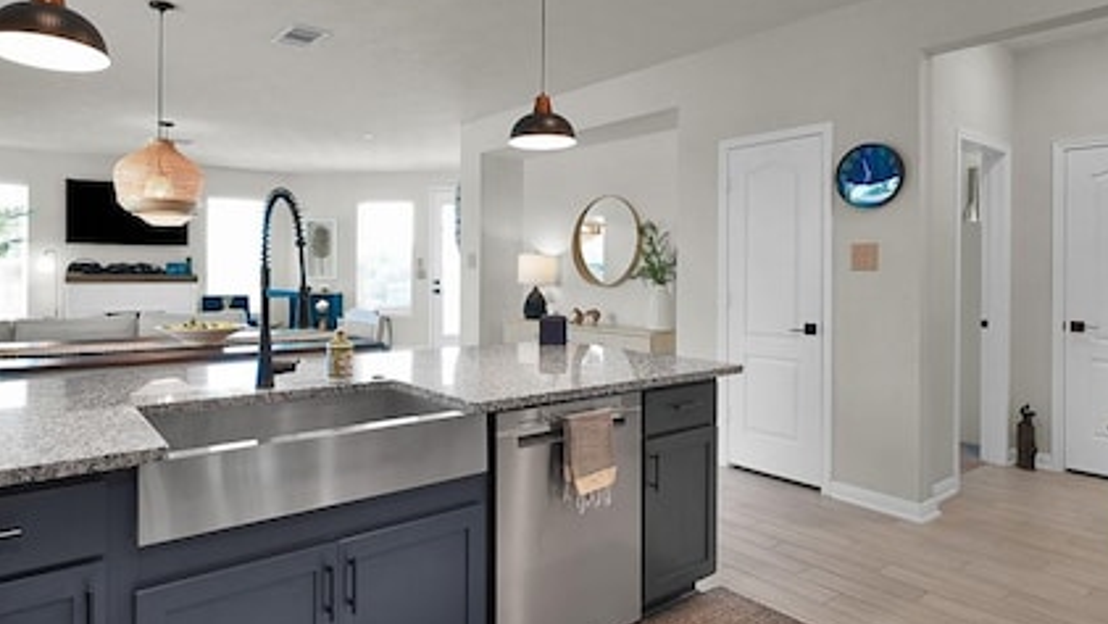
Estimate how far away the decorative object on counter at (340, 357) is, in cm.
246.5
